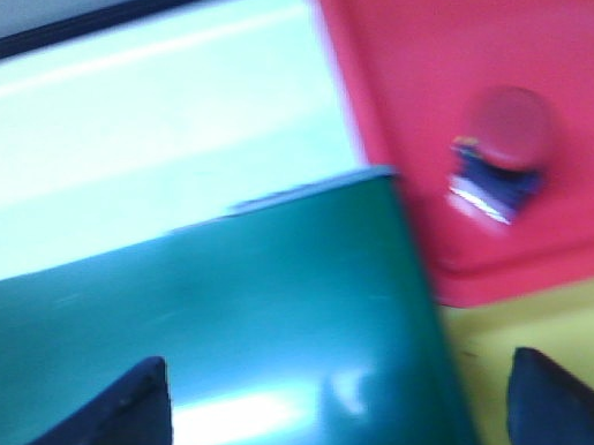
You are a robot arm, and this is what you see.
* **true width of the red button at column 513, row 127 (m):** 0.04
